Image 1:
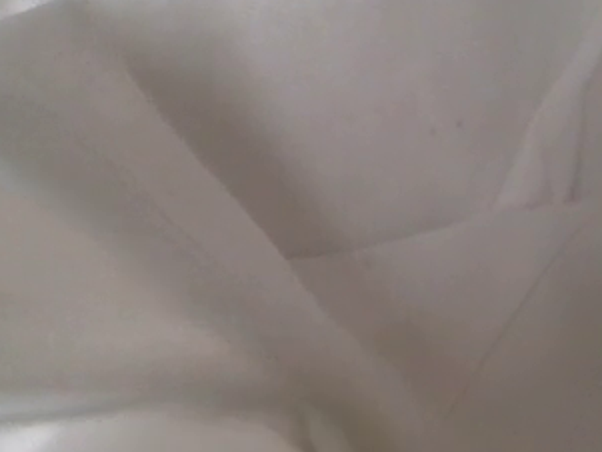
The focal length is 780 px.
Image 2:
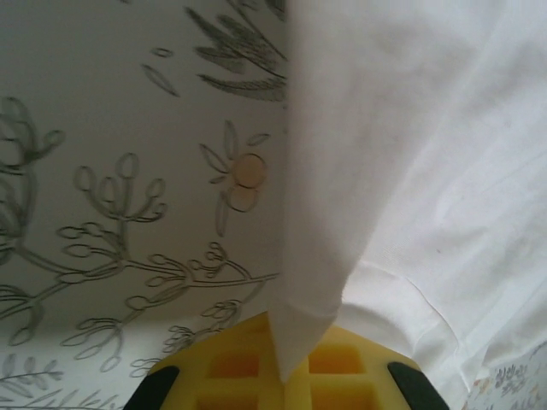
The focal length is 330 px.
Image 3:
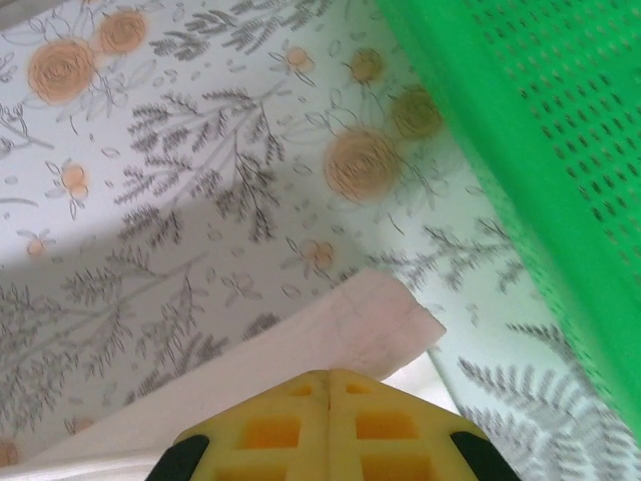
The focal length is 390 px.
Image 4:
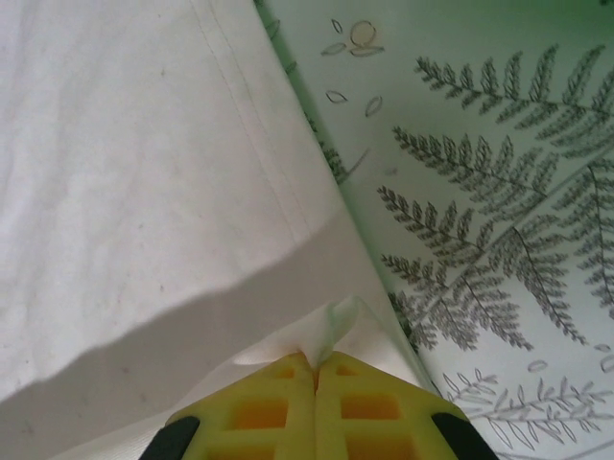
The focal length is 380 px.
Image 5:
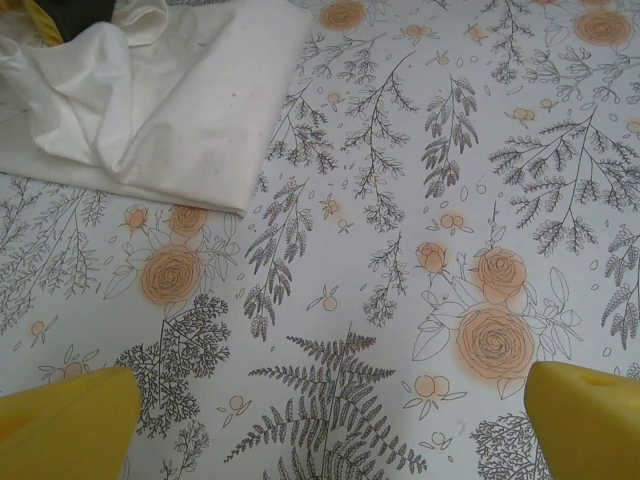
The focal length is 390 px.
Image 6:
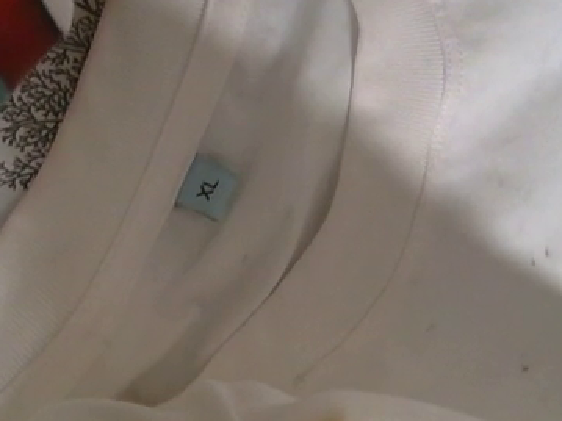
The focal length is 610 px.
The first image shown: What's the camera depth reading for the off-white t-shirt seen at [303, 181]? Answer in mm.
138 mm.
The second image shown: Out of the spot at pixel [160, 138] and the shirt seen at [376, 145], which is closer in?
The spot at pixel [160, 138].
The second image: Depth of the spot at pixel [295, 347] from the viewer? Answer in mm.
70 mm.
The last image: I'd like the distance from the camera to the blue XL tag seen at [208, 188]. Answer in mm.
156 mm.
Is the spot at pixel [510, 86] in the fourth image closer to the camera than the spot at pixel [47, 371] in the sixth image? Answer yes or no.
Yes.
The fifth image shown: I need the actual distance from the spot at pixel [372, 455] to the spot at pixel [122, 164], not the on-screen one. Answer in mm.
236 mm.
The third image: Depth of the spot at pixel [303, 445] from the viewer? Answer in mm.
61 mm.
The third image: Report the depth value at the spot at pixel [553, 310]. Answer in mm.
185 mm.
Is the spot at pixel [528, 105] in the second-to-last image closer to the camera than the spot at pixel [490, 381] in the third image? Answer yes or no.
No.
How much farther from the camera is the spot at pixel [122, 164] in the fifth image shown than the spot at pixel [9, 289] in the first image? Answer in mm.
160 mm.
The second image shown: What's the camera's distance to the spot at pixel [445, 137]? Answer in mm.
136 mm.
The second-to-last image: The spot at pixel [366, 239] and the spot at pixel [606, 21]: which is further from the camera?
The spot at pixel [606, 21].
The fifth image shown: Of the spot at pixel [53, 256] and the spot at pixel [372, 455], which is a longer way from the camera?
The spot at pixel [53, 256].
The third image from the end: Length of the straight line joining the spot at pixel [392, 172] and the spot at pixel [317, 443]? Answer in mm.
78 mm.
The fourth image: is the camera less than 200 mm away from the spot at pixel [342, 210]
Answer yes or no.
Yes.
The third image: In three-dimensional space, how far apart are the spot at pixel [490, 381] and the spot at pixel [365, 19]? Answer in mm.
200 mm.
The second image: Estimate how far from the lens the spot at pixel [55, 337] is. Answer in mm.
82 mm.
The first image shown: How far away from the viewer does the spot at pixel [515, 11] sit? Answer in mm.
152 mm.
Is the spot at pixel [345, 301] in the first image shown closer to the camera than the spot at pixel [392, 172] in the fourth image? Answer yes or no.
No.
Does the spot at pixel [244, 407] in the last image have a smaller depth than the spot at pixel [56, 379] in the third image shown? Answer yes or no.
Yes.
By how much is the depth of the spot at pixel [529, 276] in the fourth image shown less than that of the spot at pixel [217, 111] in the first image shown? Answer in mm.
29 mm.
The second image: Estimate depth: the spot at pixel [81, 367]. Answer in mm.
88 mm.
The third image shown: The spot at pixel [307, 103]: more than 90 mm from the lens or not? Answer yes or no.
Yes.
